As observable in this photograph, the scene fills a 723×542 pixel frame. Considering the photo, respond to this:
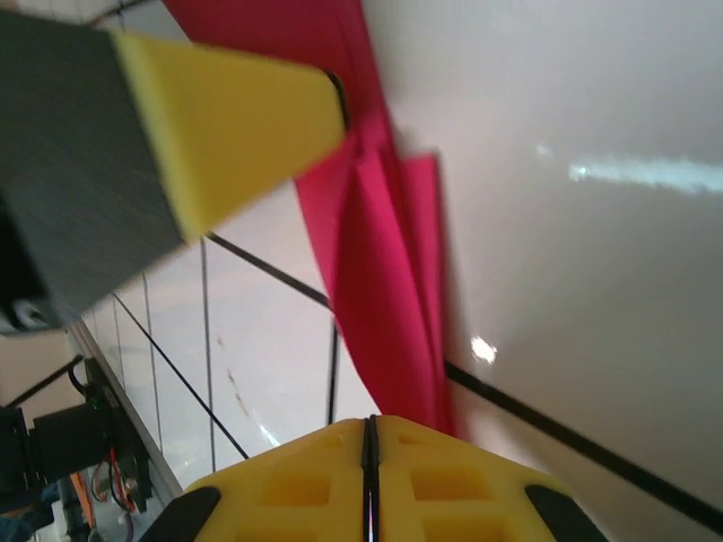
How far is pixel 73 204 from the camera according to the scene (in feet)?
0.26

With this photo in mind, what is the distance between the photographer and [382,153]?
10.4 cm

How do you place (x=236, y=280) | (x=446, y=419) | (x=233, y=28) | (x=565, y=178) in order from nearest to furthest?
(x=565, y=178) < (x=446, y=419) < (x=233, y=28) < (x=236, y=280)

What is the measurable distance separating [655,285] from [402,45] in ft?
0.23

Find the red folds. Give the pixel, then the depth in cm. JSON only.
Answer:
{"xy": [385, 282], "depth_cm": 11.2}

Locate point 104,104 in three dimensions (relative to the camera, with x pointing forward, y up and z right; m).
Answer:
(0.072, 0.028, -0.042)

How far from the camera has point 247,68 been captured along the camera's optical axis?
0.08m

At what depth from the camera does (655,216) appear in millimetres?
67

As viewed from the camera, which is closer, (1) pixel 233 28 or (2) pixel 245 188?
(2) pixel 245 188

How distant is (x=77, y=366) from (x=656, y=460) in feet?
2.05

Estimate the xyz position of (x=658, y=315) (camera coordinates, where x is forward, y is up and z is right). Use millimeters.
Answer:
(69, -6, 47)

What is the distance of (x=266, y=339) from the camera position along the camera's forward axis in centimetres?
17.3

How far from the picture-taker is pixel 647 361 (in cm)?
7.2

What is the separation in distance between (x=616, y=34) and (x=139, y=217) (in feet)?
0.27

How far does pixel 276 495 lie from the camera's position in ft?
0.23

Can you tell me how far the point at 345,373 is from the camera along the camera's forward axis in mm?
137

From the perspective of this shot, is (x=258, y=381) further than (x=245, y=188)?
Yes

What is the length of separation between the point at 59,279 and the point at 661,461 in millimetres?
112
